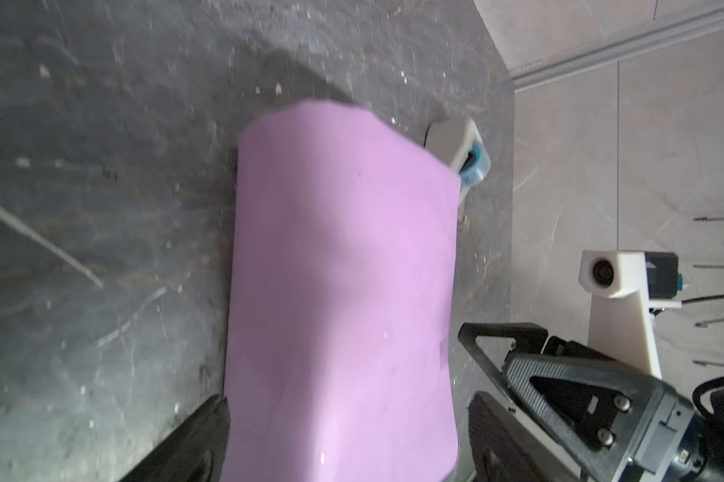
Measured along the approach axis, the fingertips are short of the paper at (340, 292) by 1.8in.
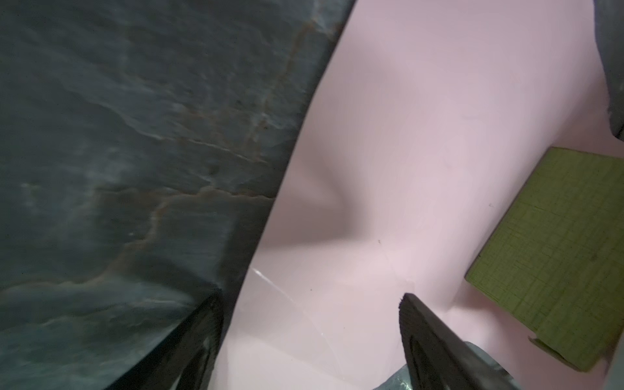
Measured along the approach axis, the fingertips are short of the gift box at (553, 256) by 2.3in.
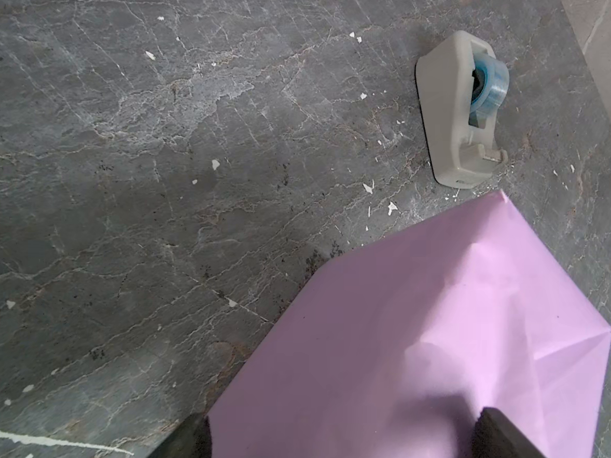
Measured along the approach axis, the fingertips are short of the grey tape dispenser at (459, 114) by 9.3in.
